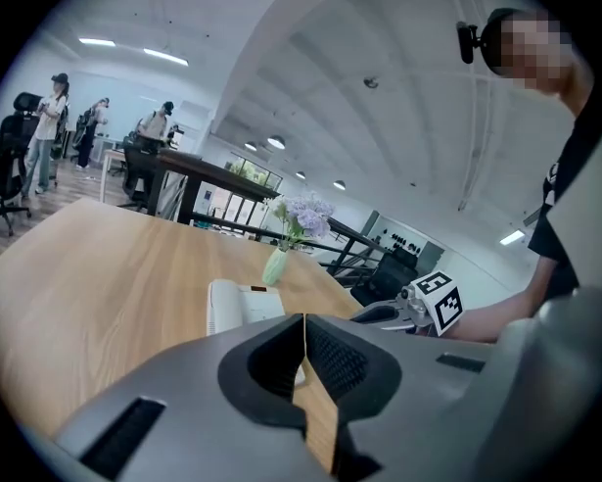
[request] Work out whether the surface at [186, 126] or the surface at [426, 189] is the more distant one.
[reply] The surface at [426, 189], it's more distant.
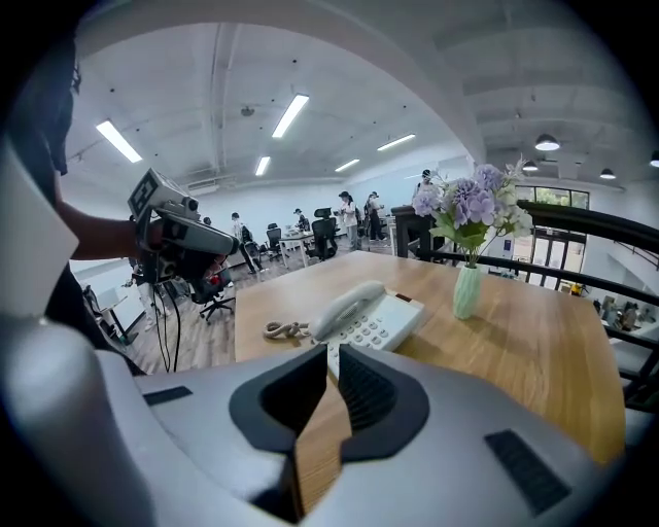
[request] Work out whether the surface at [251, 143] or the surface at [311, 200] is the more distant one.
[reply] The surface at [311, 200], it's more distant.
